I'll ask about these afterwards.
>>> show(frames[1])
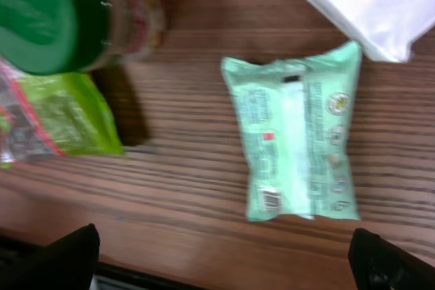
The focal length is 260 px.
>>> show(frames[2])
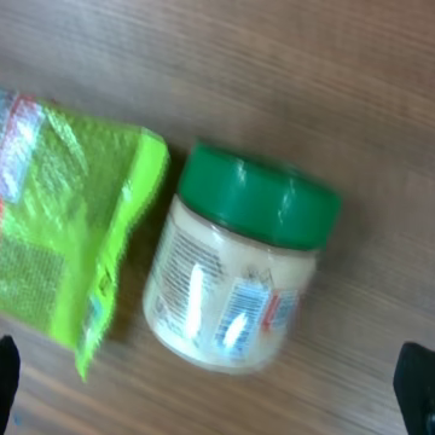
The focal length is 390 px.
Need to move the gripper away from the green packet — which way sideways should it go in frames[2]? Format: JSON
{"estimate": "right"}
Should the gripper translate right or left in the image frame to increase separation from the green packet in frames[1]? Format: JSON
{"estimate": "left"}
